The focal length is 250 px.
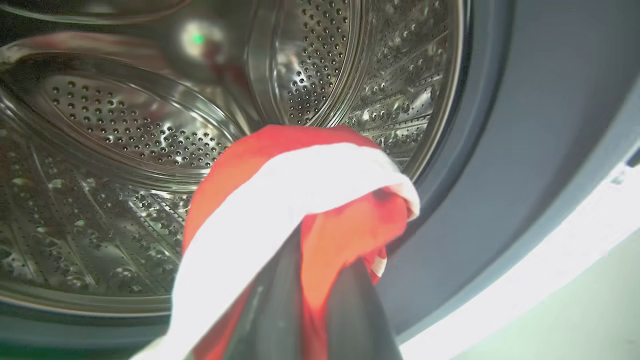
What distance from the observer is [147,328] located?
0.599 ft

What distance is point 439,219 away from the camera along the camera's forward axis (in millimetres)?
193

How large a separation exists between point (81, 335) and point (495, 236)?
273 mm

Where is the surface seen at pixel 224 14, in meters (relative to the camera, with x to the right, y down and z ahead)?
(-0.127, -0.214, 0.333)

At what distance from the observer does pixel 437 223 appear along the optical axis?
0.635ft

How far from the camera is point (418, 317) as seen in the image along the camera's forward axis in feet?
0.583

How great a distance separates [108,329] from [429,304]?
22.8 cm

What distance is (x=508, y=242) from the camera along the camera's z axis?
0.487ft

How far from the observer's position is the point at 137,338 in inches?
6.76

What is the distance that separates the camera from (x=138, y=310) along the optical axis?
0.627 feet

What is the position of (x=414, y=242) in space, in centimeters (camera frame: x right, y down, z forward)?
(8.1, 5.9, 20.6)

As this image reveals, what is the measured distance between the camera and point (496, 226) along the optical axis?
0.155 meters
